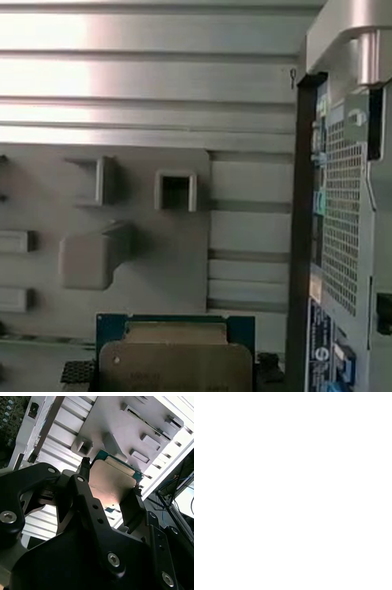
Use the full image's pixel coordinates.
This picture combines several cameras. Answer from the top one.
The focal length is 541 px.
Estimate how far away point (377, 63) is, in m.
0.26
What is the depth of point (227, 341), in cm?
15.5
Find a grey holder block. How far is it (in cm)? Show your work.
Position in the image: (76, 249)
Edges: (98, 232), (98, 290)
Size in the image = 290 - 232 = 58 px
Physical size: about 3.2 cm
Depth = focal length * physical size / size in the image = 541 * 3.2 / 58 = 29.8 cm
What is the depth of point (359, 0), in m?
0.26
